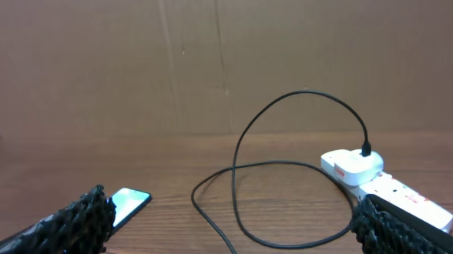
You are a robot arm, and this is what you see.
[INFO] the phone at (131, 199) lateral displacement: 19.1 cm to the left
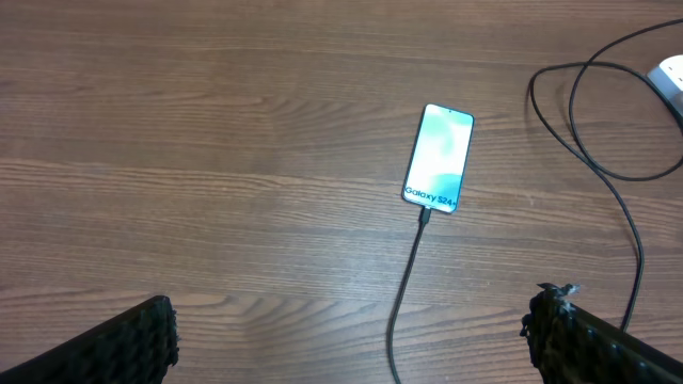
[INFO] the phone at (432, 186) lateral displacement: 12.4 cm to the right
